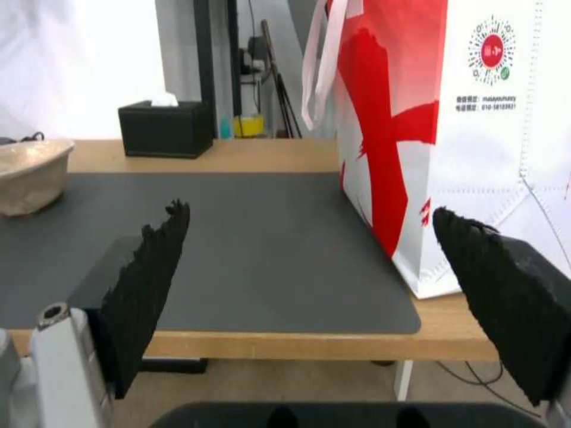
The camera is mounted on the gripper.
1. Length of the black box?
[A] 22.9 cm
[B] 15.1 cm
[A] 22.9 cm
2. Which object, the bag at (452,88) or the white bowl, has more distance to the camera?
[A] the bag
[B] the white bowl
[B] the white bowl
